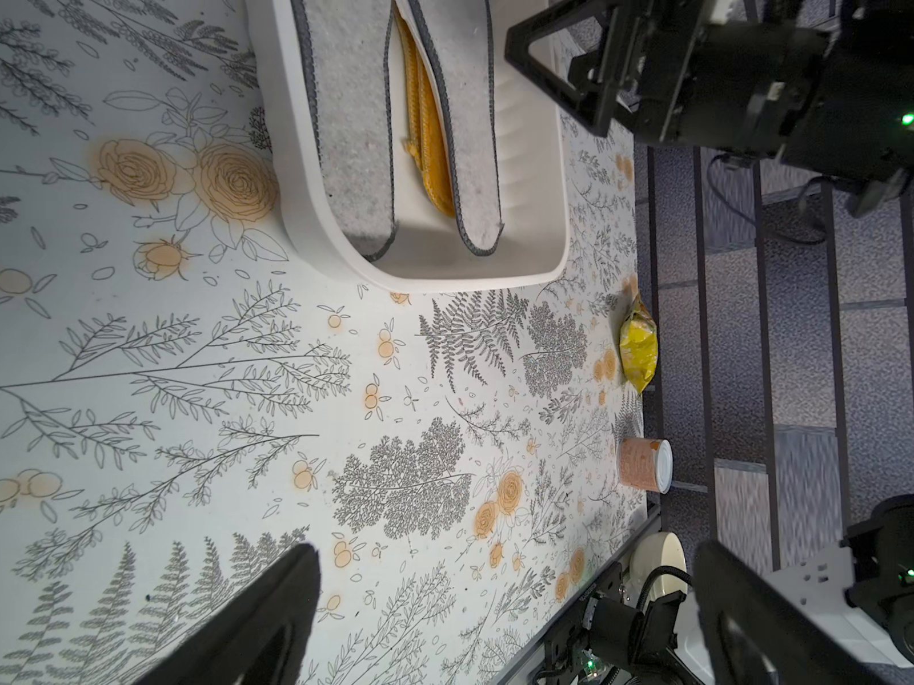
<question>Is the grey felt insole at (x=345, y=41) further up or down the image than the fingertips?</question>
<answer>up</answer>
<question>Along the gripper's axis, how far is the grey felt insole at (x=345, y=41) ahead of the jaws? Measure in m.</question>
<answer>0.215 m</answer>
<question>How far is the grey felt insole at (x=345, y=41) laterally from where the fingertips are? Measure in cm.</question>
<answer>9.2 cm left</answer>
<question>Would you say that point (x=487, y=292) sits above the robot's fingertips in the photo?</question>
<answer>yes</answer>
